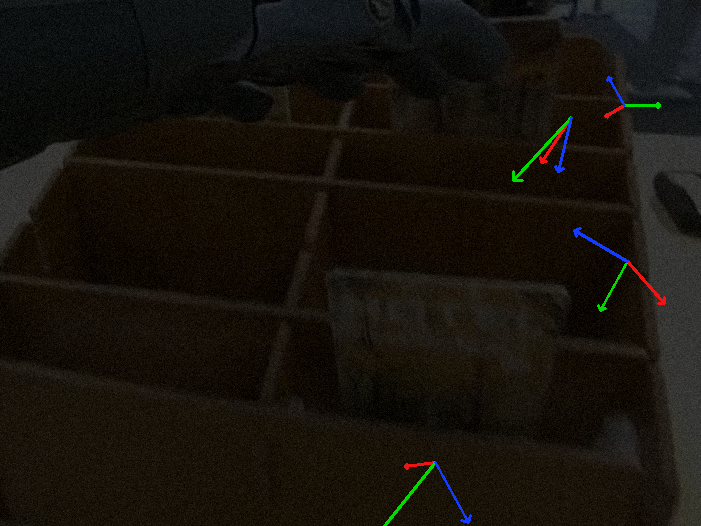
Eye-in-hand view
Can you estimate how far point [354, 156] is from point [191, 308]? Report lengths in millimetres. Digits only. 79
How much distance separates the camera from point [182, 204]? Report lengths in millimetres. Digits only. 221
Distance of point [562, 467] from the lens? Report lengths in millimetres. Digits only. 150
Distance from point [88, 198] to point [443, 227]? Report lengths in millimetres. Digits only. 129
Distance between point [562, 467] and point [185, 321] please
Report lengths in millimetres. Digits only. 111
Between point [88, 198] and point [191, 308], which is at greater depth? point [88, 198]
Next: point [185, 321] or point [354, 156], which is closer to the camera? point [185, 321]
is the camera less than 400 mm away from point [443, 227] Yes.
